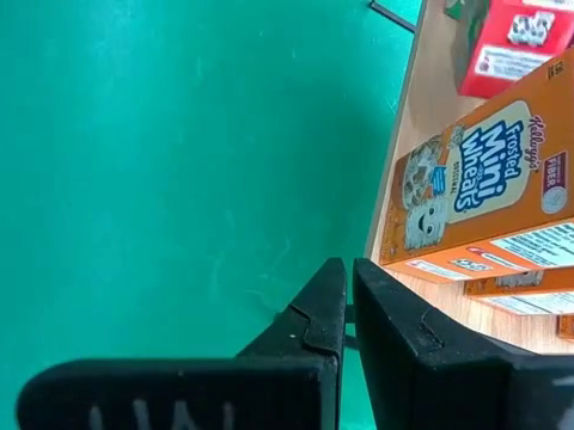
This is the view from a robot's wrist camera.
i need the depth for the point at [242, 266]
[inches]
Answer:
13.6 in.
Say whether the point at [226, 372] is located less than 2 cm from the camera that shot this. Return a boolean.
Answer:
False
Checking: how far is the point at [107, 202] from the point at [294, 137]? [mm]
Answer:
182 mm.
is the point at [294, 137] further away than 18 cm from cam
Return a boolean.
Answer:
True
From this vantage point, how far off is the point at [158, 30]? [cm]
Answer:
37.7 cm.
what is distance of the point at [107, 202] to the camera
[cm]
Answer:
32.5 cm.
